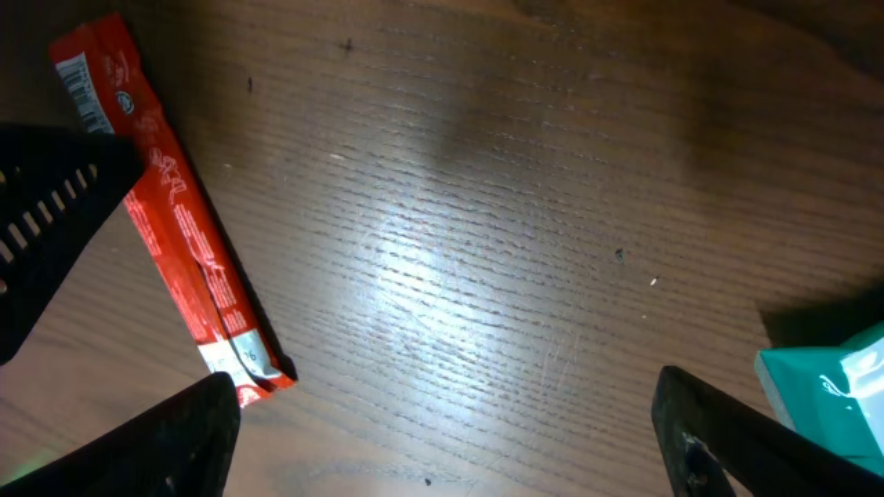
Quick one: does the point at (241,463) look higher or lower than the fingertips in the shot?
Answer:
Lower
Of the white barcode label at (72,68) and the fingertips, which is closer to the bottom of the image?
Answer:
The fingertips
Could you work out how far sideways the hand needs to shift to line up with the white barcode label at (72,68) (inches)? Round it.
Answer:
Left by 5 in
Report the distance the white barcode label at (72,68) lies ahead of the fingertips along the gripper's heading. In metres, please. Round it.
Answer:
0.10 m
